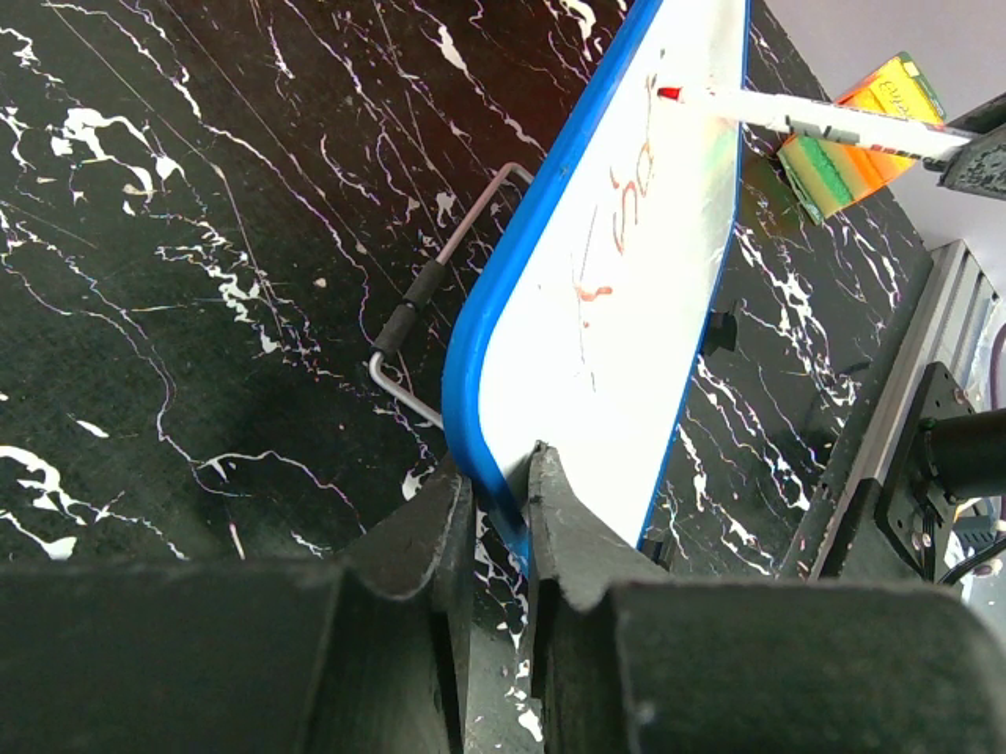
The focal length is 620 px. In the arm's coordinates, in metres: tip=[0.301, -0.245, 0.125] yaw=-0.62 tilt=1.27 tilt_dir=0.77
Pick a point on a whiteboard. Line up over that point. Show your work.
Whiteboard: at (577, 336)
Going straight down, the gripper lands at: (497, 462)
Gap right in the image: about 0.014 m
Gap up in the image: about 0.030 m
Image right, in the arm's axes = (cos(yaw), sin(yaw)) = (cos(-0.62), sin(-0.62)) = (0.814, -0.581)
Image up, in the arm's axes = (-sin(yaw), cos(yaw)) = (0.581, 0.814)
Move = gap right * image right + gap up * image up = 0.014 * (0.814, -0.581) + 0.030 * (0.581, 0.814) = (0.029, 0.016) m
Goal = tip + move = (0.301, -0.245) + (0.029, 0.016) = (0.330, -0.229) m
Length of the move = sqrt(0.029^2 + 0.016^2) = 0.033 m
Lined up before the move (within 0.02 m)? 0.033 >= 0.02, so no
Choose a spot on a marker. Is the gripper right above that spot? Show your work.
Marker: at (903, 137)
Going straight down, the gripper lands at: (497, 462)
Gap right in the image: about 0.104 m
Gap up in the image: about 0.099 m
Image right, in the arm's axes = (cos(yaw), sin(yaw)) = (cos(-0.62), sin(-0.62)) = (0.814, -0.581)
Image up, in the arm's axes = (-sin(yaw), cos(yaw)) = (0.581, 0.814)
Move = gap right * image right + gap up * image up = 0.104 * (0.814, -0.581) + 0.099 * (0.581, 0.814) = (0.142, 0.020) m
Goal = tip + move = (0.301, -0.245) + (0.142, 0.020) = (0.443, -0.225) m
Length of the move = sqrt(0.142^2 + 0.020^2) = 0.143 m
Lined up (within 0.02 m)? 0.143 >= 0.02, so no
